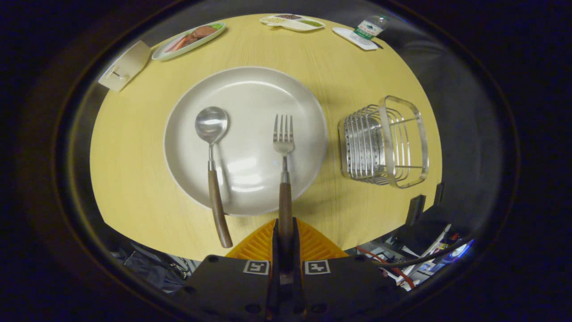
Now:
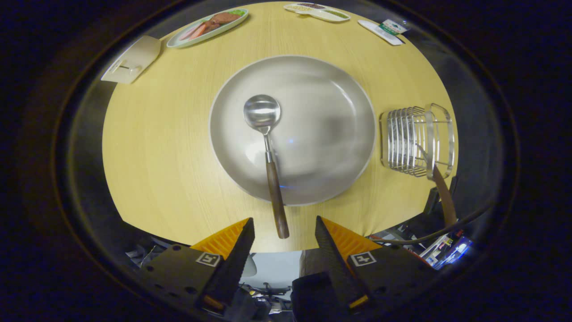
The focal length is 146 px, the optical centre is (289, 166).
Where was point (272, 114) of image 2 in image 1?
[219, 125]
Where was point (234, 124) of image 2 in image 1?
[188, 134]
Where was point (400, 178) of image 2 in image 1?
[368, 188]
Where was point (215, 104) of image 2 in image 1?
[173, 115]
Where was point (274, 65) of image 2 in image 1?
[229, 78]
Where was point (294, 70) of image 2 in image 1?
[248, 82]
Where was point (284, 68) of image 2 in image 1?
[238, 80]
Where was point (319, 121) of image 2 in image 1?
[267, 131]
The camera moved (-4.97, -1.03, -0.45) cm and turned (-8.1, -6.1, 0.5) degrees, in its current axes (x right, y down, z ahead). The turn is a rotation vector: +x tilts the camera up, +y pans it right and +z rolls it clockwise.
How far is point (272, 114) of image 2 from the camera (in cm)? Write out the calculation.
Same point in image 1: (219, 125)
Lens distortion: too large to triangulate
Depth by eye ≈ 16.6 cm
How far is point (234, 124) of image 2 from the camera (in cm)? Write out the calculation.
Same point in image 1: (188, 134)
Lens distortion: too large to triangulate
Depth by eye ≈ 17.0 cm
